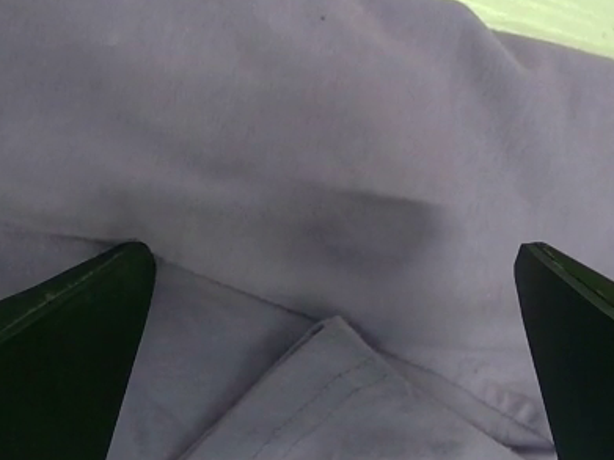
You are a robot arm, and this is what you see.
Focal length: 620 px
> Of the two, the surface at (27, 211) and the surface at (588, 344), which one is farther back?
the surface at (27, 211)
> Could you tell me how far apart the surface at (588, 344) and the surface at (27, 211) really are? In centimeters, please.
approx. 12.2 centimeters
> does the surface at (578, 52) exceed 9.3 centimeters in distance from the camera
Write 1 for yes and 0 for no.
1
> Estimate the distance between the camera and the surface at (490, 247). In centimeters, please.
approx. 17.6 centimeters
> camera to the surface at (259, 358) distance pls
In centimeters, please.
approx. 16.5 centimeters
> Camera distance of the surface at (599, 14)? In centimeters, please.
approx. 17.2 centimeters
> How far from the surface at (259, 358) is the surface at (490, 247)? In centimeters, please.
approx. 7.2 centimeters
